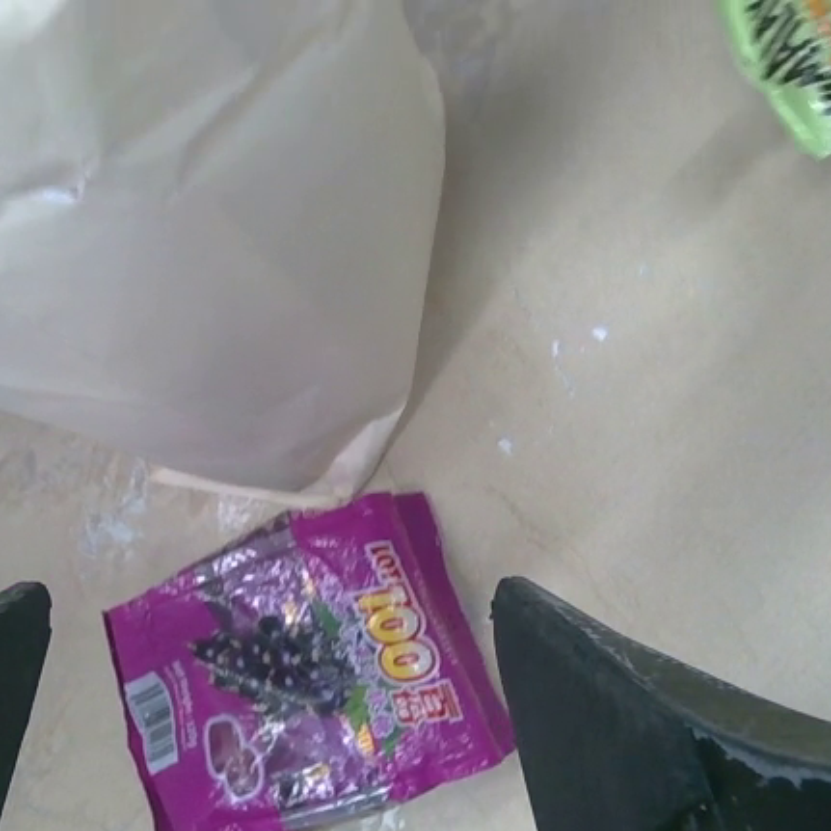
For my lab report, what is the width of the purple packet at pixel (307, 689)? (Unit: cm)
17.3

In this image, which is closer: the paper bag or the green packet at pixel (826, 58)?
paper bag

Distance of the purple packet at pixel (307, 689) from the lens? (Unit: cm)
33.8

